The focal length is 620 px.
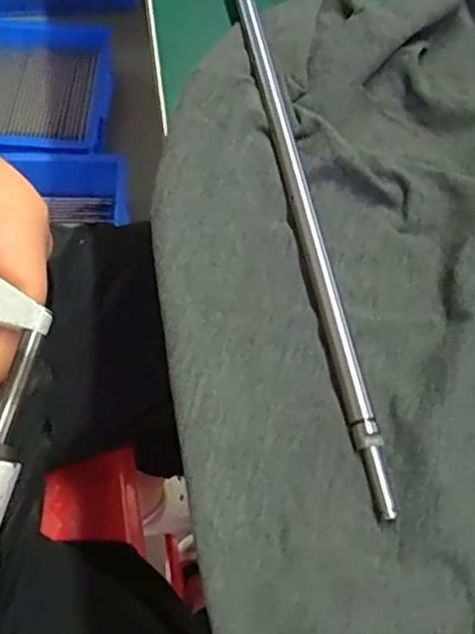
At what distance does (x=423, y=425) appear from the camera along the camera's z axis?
7.16 inches

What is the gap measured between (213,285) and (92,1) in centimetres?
109.8

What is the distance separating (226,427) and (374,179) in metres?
0.106

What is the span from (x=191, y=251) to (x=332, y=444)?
77 millimetres

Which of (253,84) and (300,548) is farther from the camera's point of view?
(253,84)

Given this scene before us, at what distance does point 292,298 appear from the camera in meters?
0.206

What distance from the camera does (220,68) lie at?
237 mm

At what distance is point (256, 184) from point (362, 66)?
6.8 centimetres

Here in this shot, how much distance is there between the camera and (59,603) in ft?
1.211

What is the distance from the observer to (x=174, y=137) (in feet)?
0.721

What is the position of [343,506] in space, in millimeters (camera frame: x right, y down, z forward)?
(30, 53, 175)

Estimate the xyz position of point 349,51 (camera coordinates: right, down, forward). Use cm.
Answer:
(4.4, -10.5, 24.0)

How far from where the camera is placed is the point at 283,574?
0.165m

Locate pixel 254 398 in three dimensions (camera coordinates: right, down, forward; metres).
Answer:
(0.005, 0.025, 0.188)

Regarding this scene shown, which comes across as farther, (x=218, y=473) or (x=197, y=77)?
(x=197, y=77)

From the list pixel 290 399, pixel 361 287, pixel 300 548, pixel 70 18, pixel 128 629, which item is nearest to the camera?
pixel 300 548

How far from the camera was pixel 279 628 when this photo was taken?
158 mm

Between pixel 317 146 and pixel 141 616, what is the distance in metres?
0.328

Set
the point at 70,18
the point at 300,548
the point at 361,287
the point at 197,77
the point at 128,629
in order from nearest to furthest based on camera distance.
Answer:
the point at 300,548, the point at 361,287, the point at 197,77, the point at 128,629, the point at 70,18

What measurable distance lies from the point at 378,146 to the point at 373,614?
0.161 metres

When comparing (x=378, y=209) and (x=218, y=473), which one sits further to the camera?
(x=378, y=209)

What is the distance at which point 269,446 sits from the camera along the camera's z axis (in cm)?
18.2

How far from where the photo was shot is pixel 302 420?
186mm
